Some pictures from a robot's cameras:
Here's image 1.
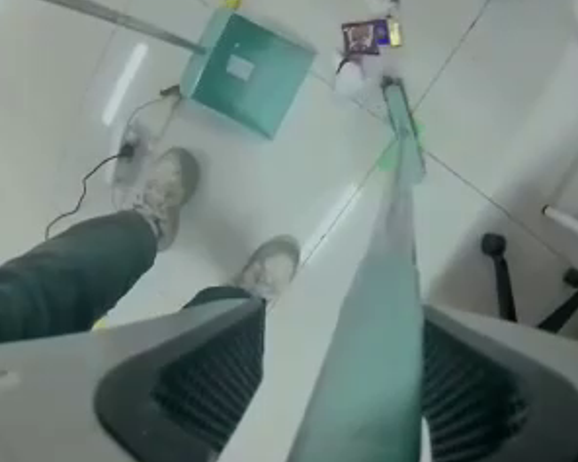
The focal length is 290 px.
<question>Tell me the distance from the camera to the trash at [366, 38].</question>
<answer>22 inches</answer>
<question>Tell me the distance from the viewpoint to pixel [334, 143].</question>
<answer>27 inches</answer>
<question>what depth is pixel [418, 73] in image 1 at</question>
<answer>23 inches</answer>
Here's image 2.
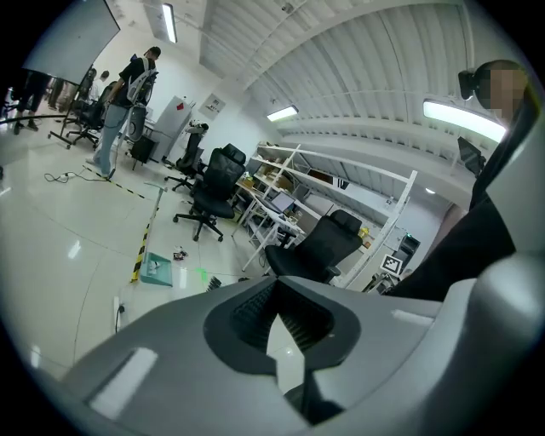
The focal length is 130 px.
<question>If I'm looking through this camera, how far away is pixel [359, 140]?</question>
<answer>85 inches</answer>
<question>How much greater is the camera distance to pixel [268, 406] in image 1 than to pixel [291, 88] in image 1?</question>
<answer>18 inches</answer>
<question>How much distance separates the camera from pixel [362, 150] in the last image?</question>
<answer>81 inches</answer>
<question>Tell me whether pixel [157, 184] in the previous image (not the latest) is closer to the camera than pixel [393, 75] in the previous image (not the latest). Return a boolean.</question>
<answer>False</answer>
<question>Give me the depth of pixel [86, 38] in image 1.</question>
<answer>27 inches</answer>
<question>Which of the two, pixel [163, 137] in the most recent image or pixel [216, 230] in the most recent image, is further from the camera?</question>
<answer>Pixel [163, 137] in the most recent image</answer>
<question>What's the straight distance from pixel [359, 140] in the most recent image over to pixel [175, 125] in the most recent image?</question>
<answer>160 inches</answer>
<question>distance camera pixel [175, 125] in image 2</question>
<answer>85 inches</answer>
